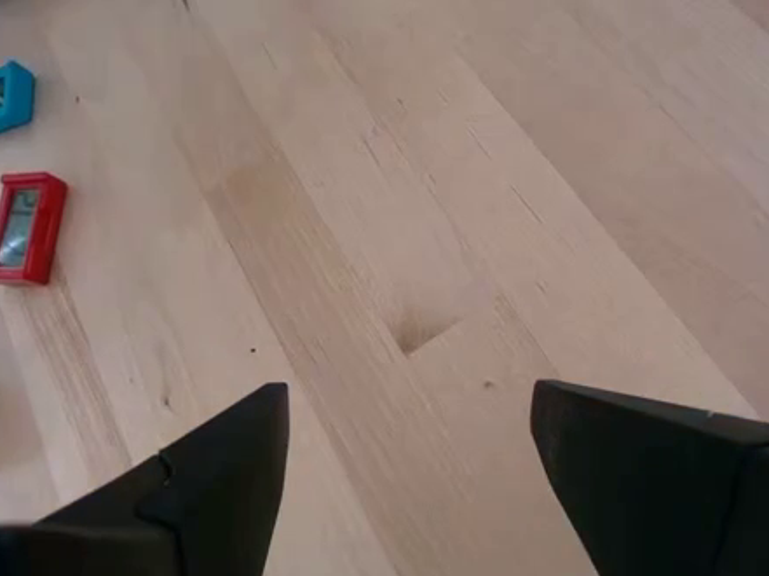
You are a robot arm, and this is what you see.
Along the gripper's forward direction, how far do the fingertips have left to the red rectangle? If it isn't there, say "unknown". 8.6 inches
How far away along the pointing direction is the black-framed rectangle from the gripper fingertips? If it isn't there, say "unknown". unknown
